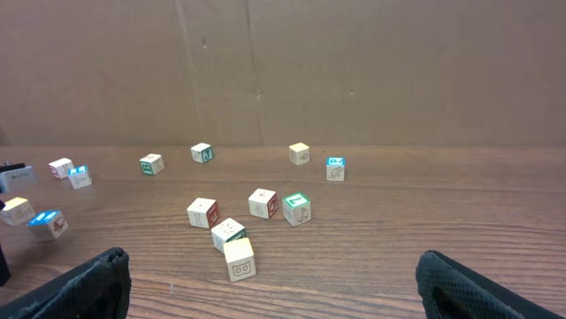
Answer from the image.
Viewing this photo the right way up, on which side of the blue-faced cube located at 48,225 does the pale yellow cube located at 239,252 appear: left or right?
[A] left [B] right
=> B
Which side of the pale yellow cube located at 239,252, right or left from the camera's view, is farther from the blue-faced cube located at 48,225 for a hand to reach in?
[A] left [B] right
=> B
